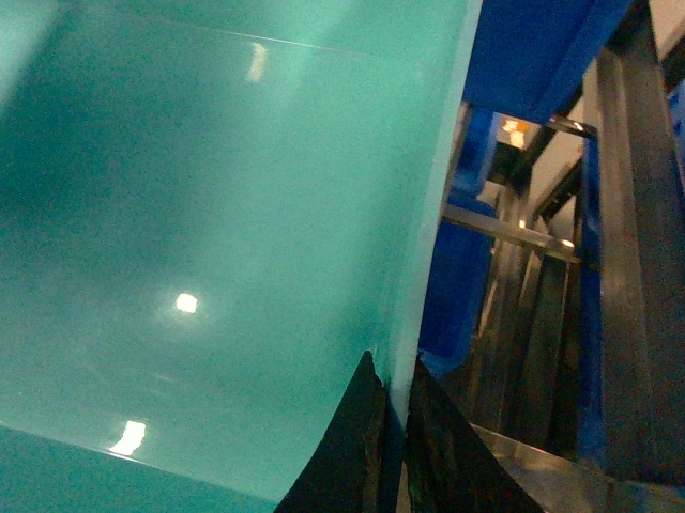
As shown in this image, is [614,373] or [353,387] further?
[614,373]

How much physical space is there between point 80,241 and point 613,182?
0.484 metres

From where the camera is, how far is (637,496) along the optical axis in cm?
24.6

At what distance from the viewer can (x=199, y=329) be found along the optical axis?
0.183 meters

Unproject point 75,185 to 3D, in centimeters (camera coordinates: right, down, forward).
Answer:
(-13.4, -3.9, 20.8)

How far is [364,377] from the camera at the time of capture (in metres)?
0.085

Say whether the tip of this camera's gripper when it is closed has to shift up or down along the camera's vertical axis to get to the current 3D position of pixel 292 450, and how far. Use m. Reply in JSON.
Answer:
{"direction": "down", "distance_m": 0.049}

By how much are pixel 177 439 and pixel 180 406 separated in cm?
1.2

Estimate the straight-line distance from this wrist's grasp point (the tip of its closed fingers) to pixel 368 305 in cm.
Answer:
8.1

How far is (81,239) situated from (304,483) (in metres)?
0.185

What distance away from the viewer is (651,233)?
388 mm

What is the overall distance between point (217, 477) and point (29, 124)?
19.6cm

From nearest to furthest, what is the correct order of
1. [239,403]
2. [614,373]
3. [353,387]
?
[353,387] → [239,403] → [614,373]

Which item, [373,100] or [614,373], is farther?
[614,373]

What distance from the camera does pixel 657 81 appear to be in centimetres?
47.2

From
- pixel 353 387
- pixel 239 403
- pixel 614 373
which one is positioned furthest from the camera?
pixel 614 373

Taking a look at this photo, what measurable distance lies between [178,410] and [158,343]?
0.097 ft

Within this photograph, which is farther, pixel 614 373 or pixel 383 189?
pixel 614 373

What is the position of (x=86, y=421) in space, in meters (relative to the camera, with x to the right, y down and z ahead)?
(-0.105, 0.063, 0.171)

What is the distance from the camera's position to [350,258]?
19.0cm

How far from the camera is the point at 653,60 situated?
498 mm

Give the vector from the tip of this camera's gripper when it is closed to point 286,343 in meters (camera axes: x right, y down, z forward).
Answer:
(-0.036, 0.010, 0.078)

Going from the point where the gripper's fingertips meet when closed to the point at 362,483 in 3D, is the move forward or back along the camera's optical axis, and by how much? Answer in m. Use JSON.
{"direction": "back", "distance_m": 0.036}

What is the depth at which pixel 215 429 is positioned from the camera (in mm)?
169

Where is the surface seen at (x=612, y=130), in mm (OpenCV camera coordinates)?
(300, -154, 491)

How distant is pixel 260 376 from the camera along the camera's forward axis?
0.575 ft

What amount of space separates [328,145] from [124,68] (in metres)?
0.118
